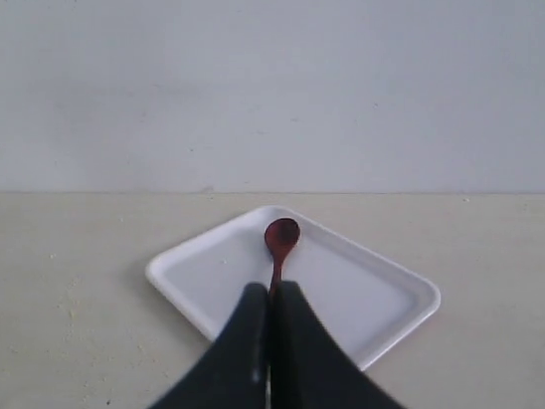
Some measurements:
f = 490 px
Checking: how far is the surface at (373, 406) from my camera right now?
The surface at (373, 406) sits about 7.0cm away.
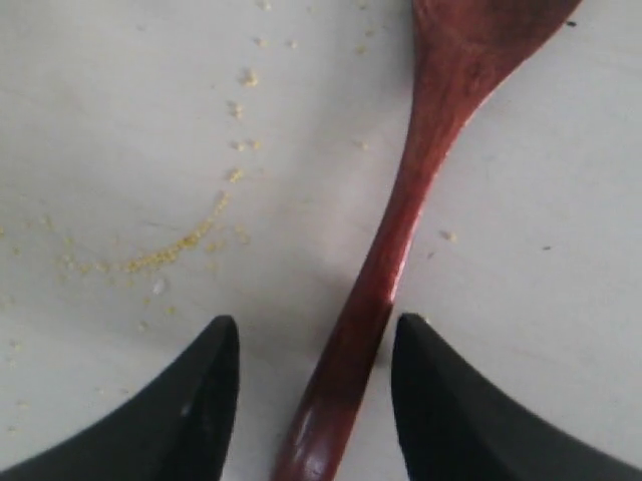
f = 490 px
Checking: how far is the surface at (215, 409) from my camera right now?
The surface at (215, 409) sits about 9.2cm away.
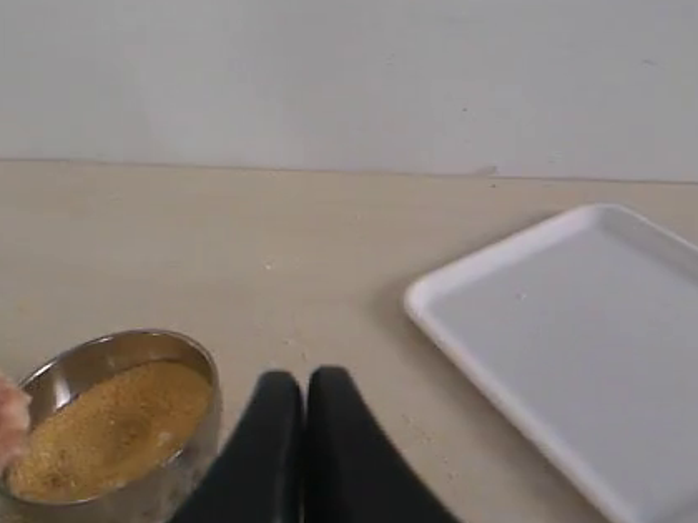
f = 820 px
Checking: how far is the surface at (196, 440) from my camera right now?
The surface at (196, 440) sits about 45.1cm away.
